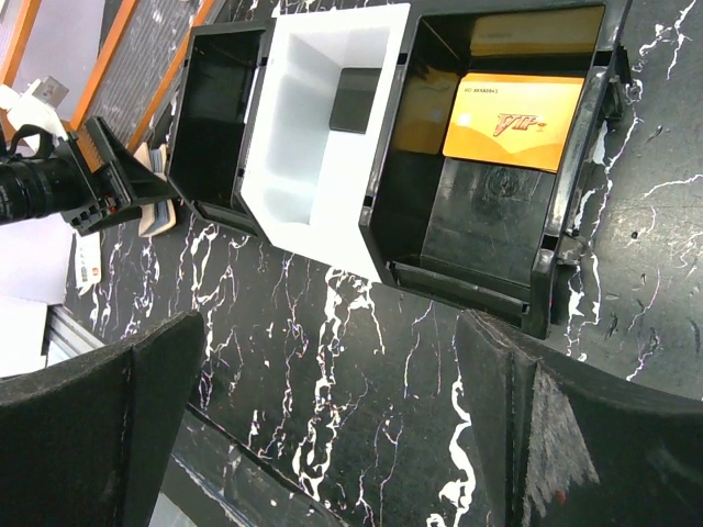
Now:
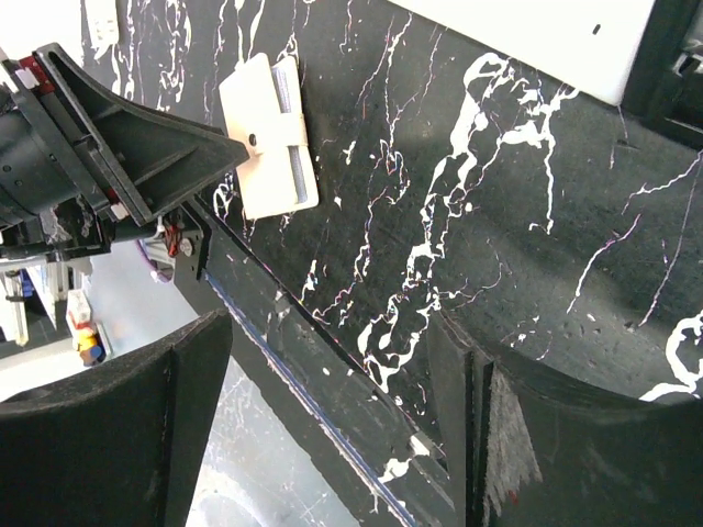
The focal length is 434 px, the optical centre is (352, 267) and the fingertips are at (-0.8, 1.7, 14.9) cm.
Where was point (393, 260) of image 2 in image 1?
[306, 394]
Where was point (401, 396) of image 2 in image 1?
[328, 499]
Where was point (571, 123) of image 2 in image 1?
[378, 293]
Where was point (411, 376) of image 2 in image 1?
[332, 478]
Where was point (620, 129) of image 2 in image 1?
[398, 293]
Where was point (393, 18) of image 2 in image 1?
[285, 253]
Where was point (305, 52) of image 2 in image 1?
[238, 274]
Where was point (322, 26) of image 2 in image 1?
[246, 260]
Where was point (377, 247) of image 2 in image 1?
[295, 388]
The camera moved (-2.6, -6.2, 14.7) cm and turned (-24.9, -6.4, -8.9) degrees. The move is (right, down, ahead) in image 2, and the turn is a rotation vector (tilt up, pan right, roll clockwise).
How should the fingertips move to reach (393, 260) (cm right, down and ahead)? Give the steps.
Same point in image 1: (306, 394)
Lens distortion: small
Corrected for the turn = (306, 394) rotated by (24.9, 6.4, 8.9) degrees = (352, 197)
Parallax in y = 197 − 260 = -63 px
Pixels from centre = 197 − 267 = -70 px
Depth = (focal length × move down − pixels from centre × move ahead) ÷ parallax = (434 × (-6.2) − (-70) × 14.7) ÷ (-63) = (-2690.8 − (-1029)) ÷ (-63) = -1661.8 ÷ (-63) = 26.4 cm
Right of the camera = (x − centre x) × depth ÷ focal length = (393 − 352) × 26.4 ÷ 434 = 2.5 cm
Down from the camera = (y − centre y) × depth ÷ focal length = (260 − 267) × 26.4 ÷ 434 = -0.4 cm
Offset = (right, down, depth) − fingertips = (2.5, -0.4, 26.4) − (-0.8, 1.7, 14.9) = (3.3, -2.1, 11.5) cm
Between the fingers? no
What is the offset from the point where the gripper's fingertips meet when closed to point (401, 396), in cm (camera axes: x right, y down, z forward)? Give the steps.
Same point in image 1: (328, 499)
Lens distortion: small
Corrected for the turn = (328, 499) rotated by (24.9, 6.4, 8.9) degrees = (359, 290)
Parallax in y = 290 − 396 = -106 px
Pixels from centre = 290 − 267 = 23 px
Depth = (focal length × move down − pixels from centre × move ahead) ÷ parallax = (434 × (-6.2) − 23 × 14.7) ÷ (-106) = (-2690.8 − 338.1) ÷ (-106) = -3028.9 ÷ (-106) = 28.6 cm
Right of the camera = (x − centre x) × depth ÷ focal length = (401 − 352) × 28.6 ÷ 434 = 3.2 cm
Down from the camera = (y − centre y) × depth ÷ focal length = (396 − 267) × 28.6 ÷ 434 = 8.5 cm
Offset = (right, down, depth) − fingertips = (3.2, 8.5, 28.6) − (-0.8, 1.7, 14.9) = (4.0, 6.8, 13.7) cm
Between the fingers? no
